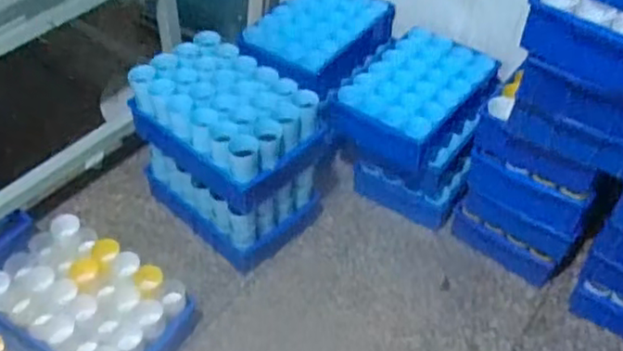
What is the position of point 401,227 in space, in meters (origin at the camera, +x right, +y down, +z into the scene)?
(0.244, 0.141, 1.760)

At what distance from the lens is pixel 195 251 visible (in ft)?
5.54

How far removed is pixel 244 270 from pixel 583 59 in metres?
0.91

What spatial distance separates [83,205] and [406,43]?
3.354ft

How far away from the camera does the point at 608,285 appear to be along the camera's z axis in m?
1.47

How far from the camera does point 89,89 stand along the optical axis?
2226 mm

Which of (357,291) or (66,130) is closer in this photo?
(357,291)

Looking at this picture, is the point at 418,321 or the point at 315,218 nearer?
the point at 418,321

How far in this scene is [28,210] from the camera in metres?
1.75

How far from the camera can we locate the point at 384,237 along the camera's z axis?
1.74 metres

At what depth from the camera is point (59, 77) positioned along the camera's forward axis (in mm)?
2127

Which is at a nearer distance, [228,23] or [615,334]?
[615,334]

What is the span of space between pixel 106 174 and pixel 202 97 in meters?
0.56

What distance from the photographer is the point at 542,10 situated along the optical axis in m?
1.19

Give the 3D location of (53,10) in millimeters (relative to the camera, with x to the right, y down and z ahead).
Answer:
(-597, -380, 1508)

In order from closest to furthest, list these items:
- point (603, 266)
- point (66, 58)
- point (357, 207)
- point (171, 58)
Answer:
point (603, 266)
point (171, 58)
point (357, 207)
point (66, 58)

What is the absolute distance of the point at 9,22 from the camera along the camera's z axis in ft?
4.66

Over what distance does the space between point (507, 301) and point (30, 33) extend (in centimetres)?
126.8

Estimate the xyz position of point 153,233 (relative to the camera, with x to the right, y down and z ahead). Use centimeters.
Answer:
(-42.2, 15.5, 174.2)

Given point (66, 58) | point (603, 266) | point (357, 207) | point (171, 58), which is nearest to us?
point (603, 266)

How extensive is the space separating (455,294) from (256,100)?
669mm

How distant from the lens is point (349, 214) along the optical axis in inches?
70.62

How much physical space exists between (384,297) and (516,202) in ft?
1.27
